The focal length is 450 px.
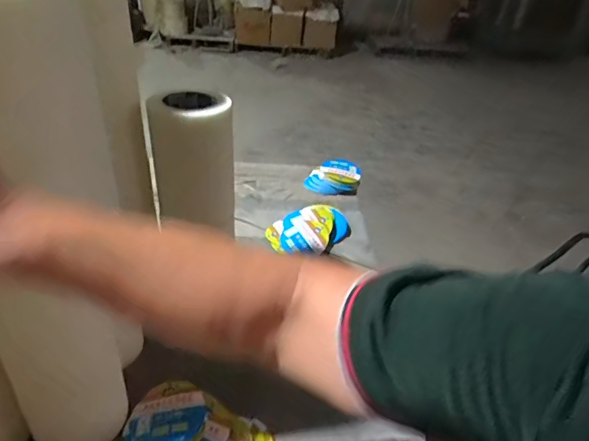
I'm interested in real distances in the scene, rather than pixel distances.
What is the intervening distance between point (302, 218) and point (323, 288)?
2.533 feet

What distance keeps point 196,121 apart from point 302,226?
0.453 metres

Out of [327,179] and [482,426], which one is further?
[327,179]

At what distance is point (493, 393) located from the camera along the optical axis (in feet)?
0.714

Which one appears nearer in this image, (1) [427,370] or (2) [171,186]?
(1) [427,370]

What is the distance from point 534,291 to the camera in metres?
0.226

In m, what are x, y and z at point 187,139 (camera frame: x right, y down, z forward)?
(-0.161, -0.122, 0.679)

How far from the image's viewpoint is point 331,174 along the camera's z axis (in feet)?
4.087

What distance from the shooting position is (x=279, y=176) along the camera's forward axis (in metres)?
1.315

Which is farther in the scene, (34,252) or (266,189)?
(266,189)

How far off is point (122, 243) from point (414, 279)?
174 millimetres

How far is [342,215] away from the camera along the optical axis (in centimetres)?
111.3

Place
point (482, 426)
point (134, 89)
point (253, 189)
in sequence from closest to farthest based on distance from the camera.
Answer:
point (482, 426) < point (134, 89) < point (253, 189)

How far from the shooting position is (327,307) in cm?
29.5

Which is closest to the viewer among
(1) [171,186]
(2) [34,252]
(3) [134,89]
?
(2) [34,252]

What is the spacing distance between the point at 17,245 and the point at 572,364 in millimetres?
278

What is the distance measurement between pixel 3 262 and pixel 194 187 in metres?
0.511

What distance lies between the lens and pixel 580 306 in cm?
20.9

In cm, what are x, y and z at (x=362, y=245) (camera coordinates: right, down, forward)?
(15.9, 5.8, 105.9)

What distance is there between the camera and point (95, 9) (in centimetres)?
55.8

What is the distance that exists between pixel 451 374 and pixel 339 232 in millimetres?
842

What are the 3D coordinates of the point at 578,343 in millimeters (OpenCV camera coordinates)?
(129, 56, 205)

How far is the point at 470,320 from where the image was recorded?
0.784ft
